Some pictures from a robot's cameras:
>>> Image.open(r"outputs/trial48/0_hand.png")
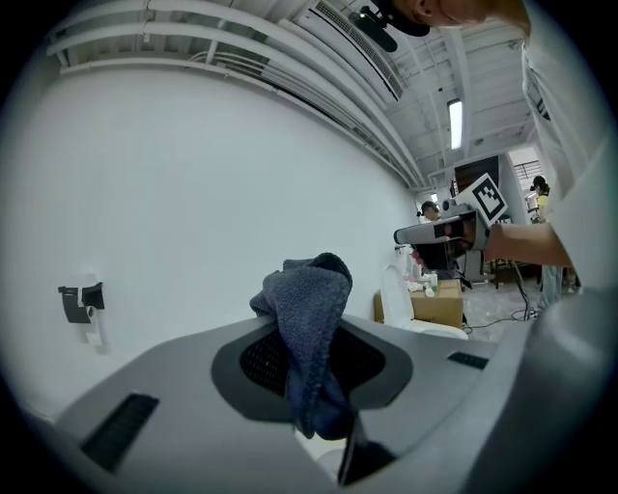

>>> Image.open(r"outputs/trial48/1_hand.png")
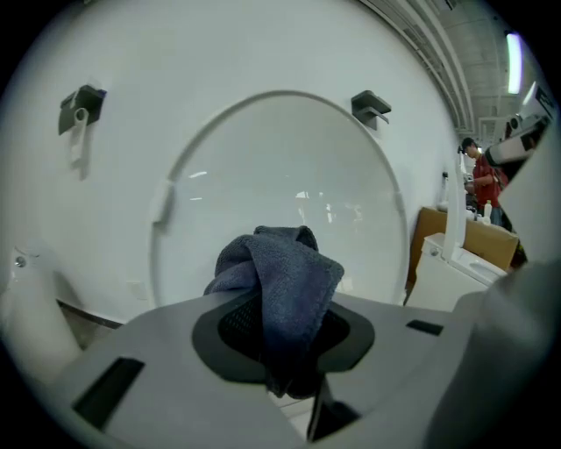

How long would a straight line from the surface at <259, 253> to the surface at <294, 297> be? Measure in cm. My estimate is 3.0 centimetres.
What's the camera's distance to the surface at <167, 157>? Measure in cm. The surface at <167, 157> sits about 28.0 centimetres away.
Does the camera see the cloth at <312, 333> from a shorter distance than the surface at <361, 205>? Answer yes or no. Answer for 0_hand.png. yes
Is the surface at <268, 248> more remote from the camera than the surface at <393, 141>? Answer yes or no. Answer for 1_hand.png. no
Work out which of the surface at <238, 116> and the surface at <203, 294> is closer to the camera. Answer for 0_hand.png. Pretty sure it's the surface at <203, 294>.
